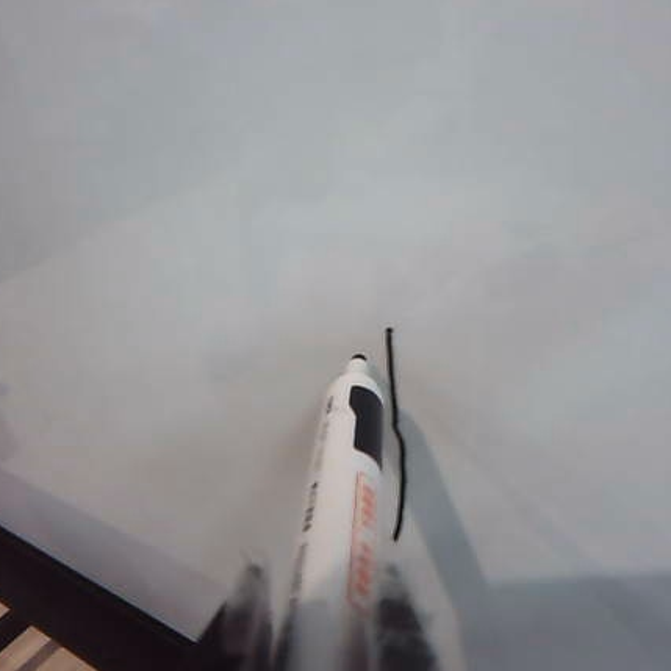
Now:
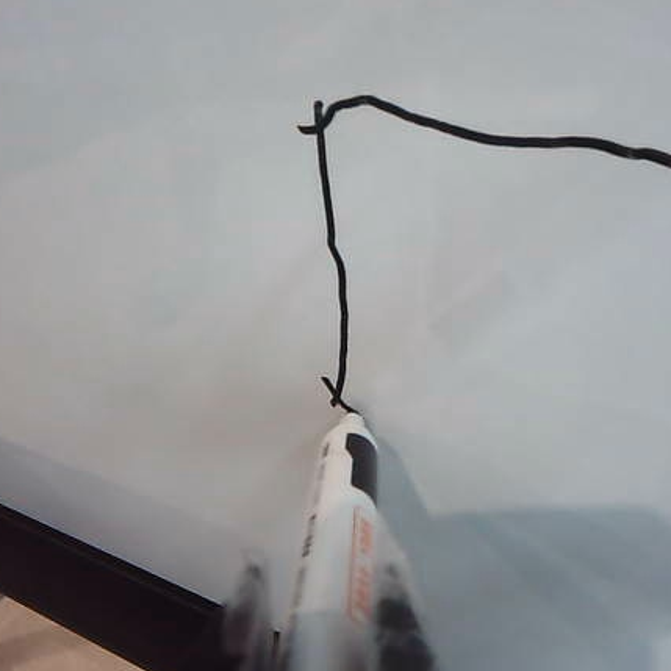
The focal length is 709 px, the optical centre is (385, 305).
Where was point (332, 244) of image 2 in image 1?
[395, 426]
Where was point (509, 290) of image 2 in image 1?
[537, 483]
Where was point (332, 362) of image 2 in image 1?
[391, 512]
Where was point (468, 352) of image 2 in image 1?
[504, 523]
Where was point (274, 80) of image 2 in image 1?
[357, 307]
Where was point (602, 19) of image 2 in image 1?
[605, 313]
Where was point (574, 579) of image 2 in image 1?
out of view
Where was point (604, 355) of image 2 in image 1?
[614, 544]
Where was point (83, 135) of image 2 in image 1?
[202, 316]
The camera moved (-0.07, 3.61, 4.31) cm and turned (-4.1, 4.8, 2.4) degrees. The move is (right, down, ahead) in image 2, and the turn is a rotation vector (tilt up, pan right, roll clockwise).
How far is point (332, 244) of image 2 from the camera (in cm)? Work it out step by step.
In image 1: (395, 426)
Lens distortion: small
Corrected for the turn = (395, 426) rotated by (4.1, -4.8, -2.4) degrees = (340, 375)
Parallax in y = 375 − 244 = 131 px
Pixels from centre = 375 − 305 = 70 px
Depth = (focal length × move down − pixels from centre × move ahead) / parallax = (709 × 3.61 − 70 × 4.31) / 131 = (2559.49 − 301.7) / 131 = 2257.79 / 131 = 17.2 cm
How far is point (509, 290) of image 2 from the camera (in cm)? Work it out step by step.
In image 1: (537, 483)
Lens distortion: small
Corrected for the turn = (537, 483) rotated by (4.1, -4.8, -2.4) degrees = (480, 423)
Parallax in y = 423 − 290 = 133 px
Pixels from centre = 423 − 305 = 118 px
Depth = (focal length × move down − pixels from centre × move ahead) / parallax = (709 × 3.61 − 118 × 4.31) / 133 = (2559.49 − 508.58) / 133 = 2050.91 / 133 = 15.4 cm
